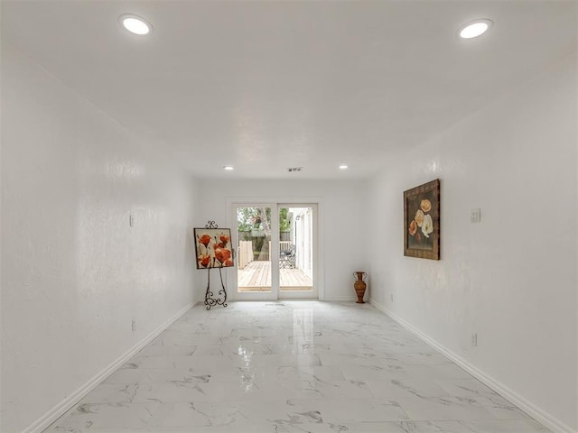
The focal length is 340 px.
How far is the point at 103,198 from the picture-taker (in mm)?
3129

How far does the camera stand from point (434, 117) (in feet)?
10.7

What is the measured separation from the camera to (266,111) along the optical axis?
3.05 meters

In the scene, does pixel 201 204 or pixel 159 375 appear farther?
pixel 201 204

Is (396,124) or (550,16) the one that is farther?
(396,124)

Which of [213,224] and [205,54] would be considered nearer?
[205,54]

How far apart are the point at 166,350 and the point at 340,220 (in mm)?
4115

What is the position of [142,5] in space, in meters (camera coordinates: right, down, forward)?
(-0.72, -1.03, 1.67)

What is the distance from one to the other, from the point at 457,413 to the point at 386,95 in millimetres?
2462

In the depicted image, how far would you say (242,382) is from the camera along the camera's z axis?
3000 mm

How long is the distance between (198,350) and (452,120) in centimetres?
363

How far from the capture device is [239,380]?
3035 mm

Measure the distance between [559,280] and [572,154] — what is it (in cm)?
81

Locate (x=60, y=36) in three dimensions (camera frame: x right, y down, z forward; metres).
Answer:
(-1.29, -1.02, 1.92)

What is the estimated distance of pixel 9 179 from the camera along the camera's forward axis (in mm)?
2002

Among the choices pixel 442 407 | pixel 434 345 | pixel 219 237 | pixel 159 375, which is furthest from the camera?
pixel 219 237

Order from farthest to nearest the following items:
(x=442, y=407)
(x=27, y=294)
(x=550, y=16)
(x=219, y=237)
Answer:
1. (x=219, y=237)
2. (x=442, y=407)
3. (x=27, y=294)
4. (x=550, y=16)

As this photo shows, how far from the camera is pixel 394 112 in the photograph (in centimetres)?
312

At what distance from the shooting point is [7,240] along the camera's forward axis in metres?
1.99

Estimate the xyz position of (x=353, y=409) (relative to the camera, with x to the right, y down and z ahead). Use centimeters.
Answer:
(48, 144, 254)

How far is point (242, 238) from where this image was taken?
6863 mm

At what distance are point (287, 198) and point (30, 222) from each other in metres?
4.88

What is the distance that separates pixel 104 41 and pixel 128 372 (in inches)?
111
